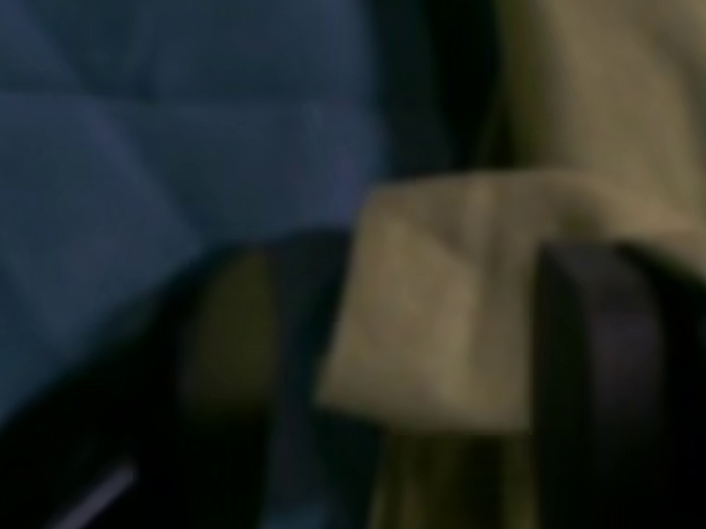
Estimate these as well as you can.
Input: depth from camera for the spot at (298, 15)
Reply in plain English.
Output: It's roughly 20.2 cm from the lens.
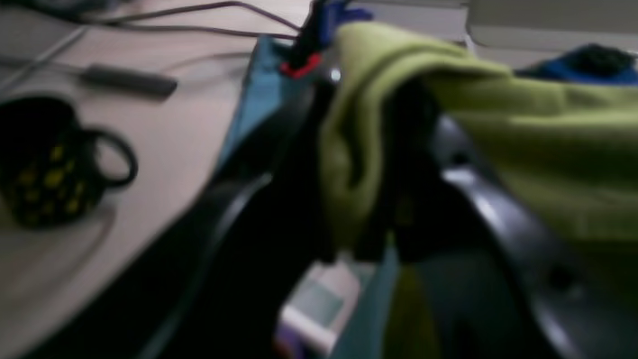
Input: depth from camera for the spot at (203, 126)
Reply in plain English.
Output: It's roughly 57.0 cm from the lens.
